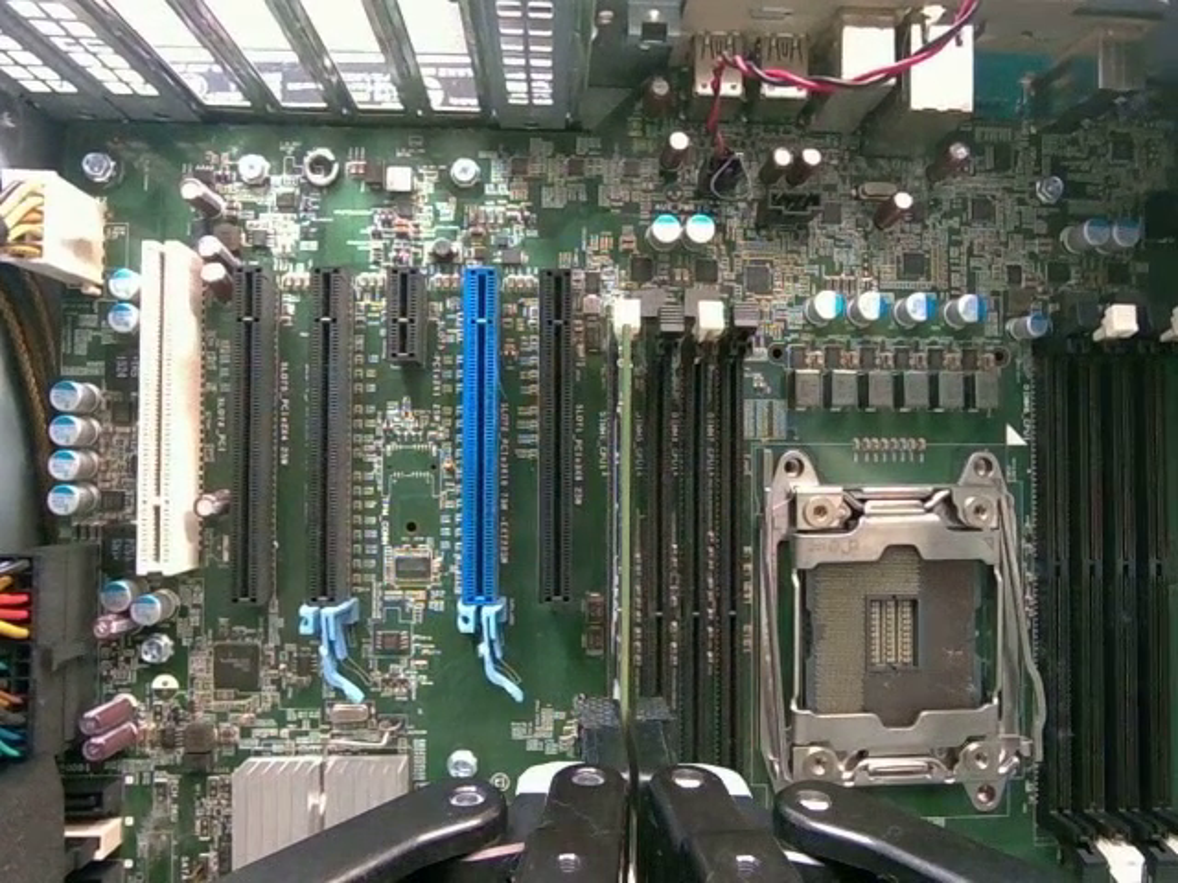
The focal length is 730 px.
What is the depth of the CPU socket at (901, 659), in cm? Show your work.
Physical size ≈ 8.3 cm
Endpoints: (900, 781), (903, 485)
Size in pixels = √((903 − 900)² + (781 − 485)²) = 296 px
Distance from the camera = focal length × physical size ÷ size in pixels = 730 × 8.3 ÷ 296 = 20.5 cm
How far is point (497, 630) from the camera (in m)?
0.191
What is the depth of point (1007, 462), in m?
0.209
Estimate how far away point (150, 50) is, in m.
0.168
